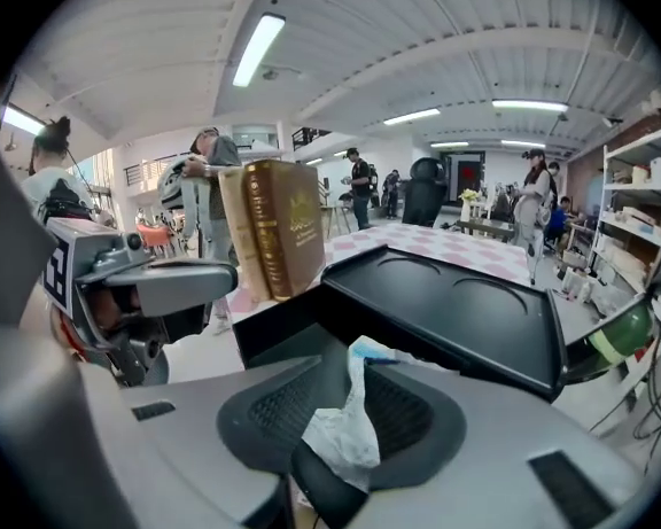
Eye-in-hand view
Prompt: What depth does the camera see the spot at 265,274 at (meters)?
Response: I'd say 0.289m.

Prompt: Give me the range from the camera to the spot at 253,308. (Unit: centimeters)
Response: About 29.6cm from the camera.

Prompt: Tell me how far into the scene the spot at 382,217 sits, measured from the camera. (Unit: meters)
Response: Maybe 5.802m.

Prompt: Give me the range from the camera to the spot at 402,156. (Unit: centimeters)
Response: 498.2cm, roughly.

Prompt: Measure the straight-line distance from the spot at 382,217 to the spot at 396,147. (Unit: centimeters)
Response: They're about 246.2cm apart.

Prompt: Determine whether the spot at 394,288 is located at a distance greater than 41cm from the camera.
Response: nope

